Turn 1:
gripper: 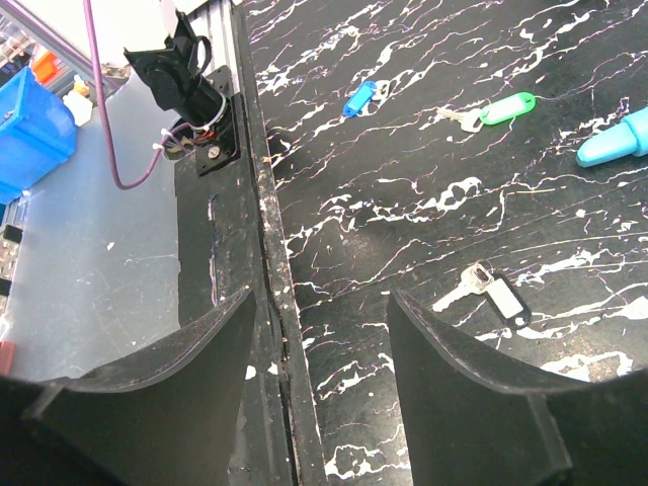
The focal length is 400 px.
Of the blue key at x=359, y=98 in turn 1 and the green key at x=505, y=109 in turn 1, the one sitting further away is the blue key.
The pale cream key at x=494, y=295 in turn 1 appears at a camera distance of 12.2 inches.
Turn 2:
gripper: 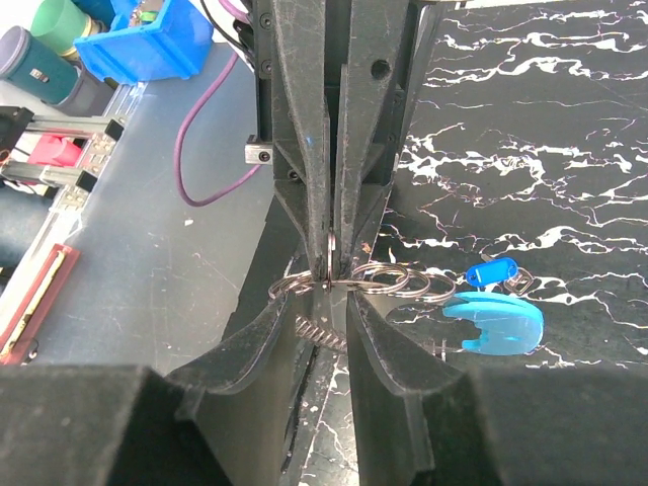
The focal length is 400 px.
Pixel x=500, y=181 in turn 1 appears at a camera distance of 13.6 inches.
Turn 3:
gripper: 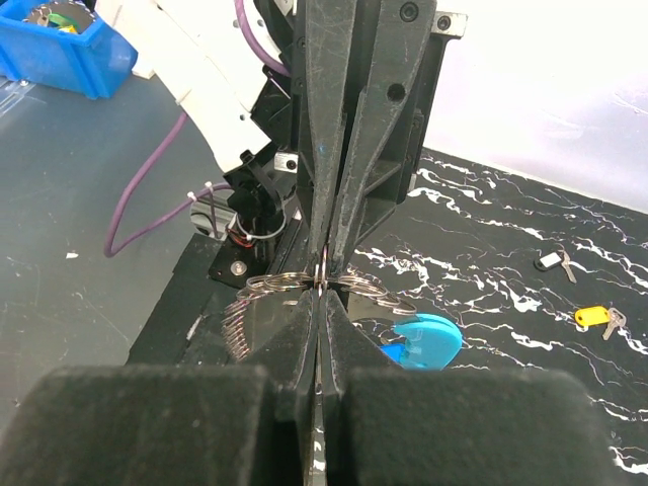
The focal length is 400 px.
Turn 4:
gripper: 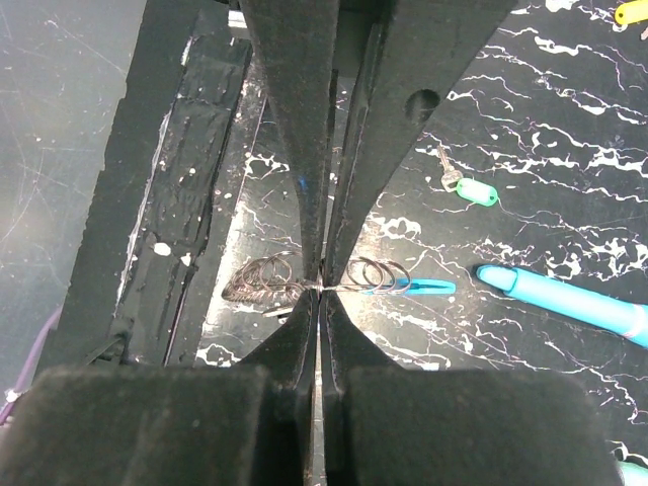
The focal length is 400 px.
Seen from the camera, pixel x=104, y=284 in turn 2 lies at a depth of 23.4 inches.
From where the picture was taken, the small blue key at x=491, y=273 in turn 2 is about 15.6 inches away.
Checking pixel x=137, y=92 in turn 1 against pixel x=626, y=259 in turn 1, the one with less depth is pixel x=626, y=259 in turn 1.
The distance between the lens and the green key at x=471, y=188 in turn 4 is 17.2 inches.
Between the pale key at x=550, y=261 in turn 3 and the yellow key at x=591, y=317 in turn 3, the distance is 3.5 inches.
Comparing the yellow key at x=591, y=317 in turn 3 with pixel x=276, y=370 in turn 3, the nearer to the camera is pixel x=276, y=370 in turn 3.
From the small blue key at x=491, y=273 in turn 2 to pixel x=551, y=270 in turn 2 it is 2.1 inches.
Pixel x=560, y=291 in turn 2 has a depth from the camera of 14.5 inches.
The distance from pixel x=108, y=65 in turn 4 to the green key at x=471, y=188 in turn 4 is 16.5 inches.
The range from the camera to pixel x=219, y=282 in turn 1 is 17.8 inches.
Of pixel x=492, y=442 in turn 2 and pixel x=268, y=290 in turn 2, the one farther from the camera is pixel x=268, y=290 in turn 2.
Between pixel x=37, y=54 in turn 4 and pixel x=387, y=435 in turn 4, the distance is 21.6 inches.
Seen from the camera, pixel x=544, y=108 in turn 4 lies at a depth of 17.6 inches.
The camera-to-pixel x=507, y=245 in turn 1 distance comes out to 12.6 inches.
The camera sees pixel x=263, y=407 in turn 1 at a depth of 14.5 inches.
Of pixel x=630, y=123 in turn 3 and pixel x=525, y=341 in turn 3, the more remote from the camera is pixel x=630, y=123 in turn 3.
